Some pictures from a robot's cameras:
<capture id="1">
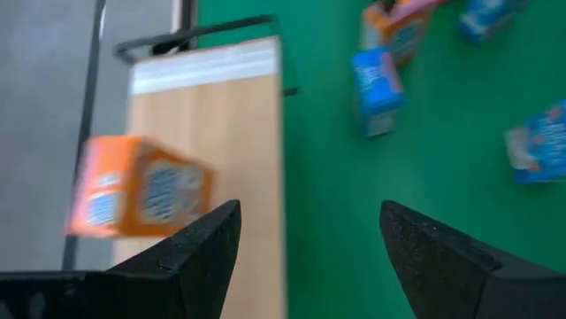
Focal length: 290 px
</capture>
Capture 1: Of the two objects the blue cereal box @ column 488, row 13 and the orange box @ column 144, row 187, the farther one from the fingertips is the blue cereal box.
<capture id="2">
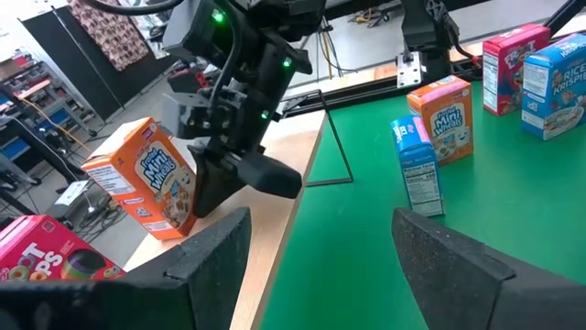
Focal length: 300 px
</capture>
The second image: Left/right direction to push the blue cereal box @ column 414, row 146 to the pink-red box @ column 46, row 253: left.
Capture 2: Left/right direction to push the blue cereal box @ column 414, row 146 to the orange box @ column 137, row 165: left.
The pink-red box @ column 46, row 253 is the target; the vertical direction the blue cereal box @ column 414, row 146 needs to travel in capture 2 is down.
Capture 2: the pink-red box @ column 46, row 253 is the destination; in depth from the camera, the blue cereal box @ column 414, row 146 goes closer
